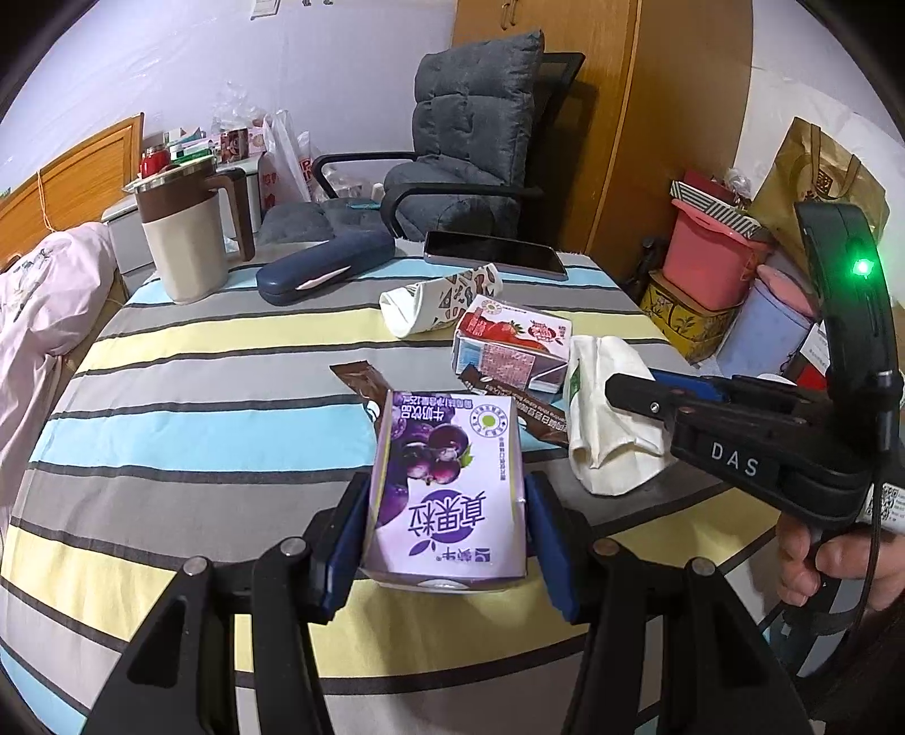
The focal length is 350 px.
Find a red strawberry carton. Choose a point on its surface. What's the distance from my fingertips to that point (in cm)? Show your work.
Where the fingertips would meet: pixel (446, 479), depth ≈ 13.1 cm
Red strawberry carton: pixel (509, 345), depth ≈ 20.2 cm
Ahead = object depth - fingertip depth = 20.2 - 13.1 = 7.1 cm
Right of the fingertips ≈ 3.7 cm
Down from the fingertips ≈ -6.0 cm
Straight-line distance = √(ahead² + right² + down²) = √(7.1² + 3.7² + (-6.0)²) = 10.0 cm
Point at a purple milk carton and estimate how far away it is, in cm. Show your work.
Location: (447, 487)
Edges: (369, 488), (524, 496)
Span in pixels = √((524 - 369)² + (496 - 488)²) = 155 px
True span ≈ 5.0 cm
Depth = focal length · true span / span in pixels = 350 · 5.0 / 155 = 11.3 cm
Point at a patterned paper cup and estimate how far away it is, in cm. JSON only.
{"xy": [436, 303], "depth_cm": 21.9}
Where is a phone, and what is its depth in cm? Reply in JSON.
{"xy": [495, 255], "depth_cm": 36.3}
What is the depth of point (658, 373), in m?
0.171
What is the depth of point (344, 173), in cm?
93.5
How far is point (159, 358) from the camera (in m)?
0.205
